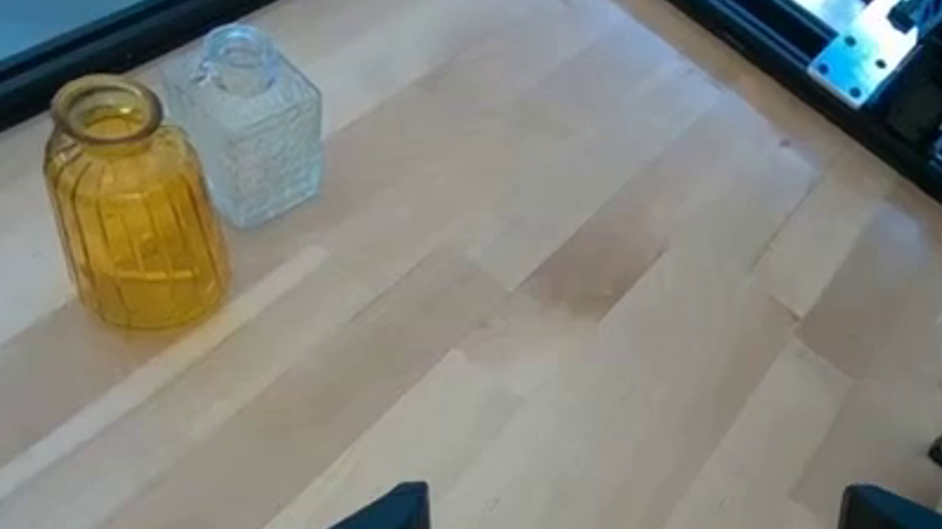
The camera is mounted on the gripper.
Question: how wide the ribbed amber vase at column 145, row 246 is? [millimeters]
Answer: Around 56 mm across.

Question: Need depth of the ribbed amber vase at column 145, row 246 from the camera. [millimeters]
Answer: Depth: 313 mm.

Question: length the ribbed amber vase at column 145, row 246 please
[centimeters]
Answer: It measures roughly 11.4 cm.

